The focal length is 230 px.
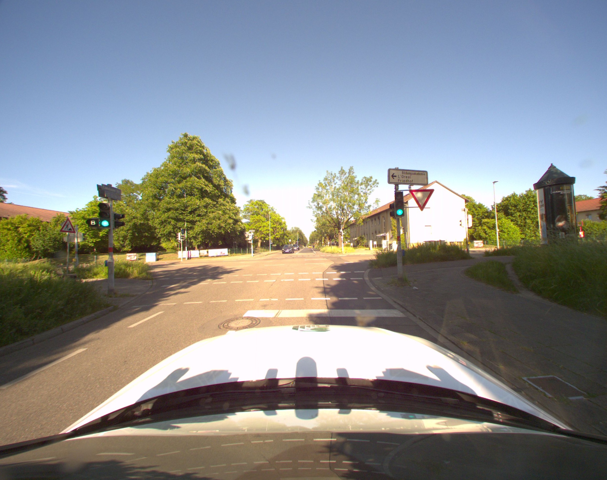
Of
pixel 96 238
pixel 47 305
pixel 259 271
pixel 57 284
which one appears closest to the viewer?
pixel 47 305

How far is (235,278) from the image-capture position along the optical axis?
34.2 feet

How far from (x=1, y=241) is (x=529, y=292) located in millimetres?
48155

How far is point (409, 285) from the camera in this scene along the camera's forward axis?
23.5 feet

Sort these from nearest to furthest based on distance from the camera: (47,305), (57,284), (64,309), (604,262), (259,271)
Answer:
(604,262) → (47,305) → (64,309) → (57,284) → (259,271)

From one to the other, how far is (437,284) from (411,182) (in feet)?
11.2

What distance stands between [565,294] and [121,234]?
33.9 metres

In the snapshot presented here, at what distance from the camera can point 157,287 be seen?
9.10m

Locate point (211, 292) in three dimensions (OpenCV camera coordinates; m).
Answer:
(-3.16, 1.75, 7.45)

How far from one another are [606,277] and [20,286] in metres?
11.4

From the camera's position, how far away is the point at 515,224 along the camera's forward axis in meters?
30.7

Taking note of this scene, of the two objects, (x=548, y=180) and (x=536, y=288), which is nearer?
(x=536, y=288)

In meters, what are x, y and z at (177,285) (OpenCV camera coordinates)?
(-5.35, 1.90, 9.36)

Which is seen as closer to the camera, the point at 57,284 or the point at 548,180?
the point at 57,284

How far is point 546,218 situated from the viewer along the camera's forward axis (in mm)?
13789

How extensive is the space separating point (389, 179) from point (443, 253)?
688 cm

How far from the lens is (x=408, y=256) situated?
1232 cm

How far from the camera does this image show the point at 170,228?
27.3 metres

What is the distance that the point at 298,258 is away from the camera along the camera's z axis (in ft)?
72.0

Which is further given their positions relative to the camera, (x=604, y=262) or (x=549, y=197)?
(x=549, y=197)

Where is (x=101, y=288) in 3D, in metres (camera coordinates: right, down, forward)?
(-5.62, 1.34, 6.19)

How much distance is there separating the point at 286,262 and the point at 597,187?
53.1m

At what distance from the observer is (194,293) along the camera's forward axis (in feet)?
24.5
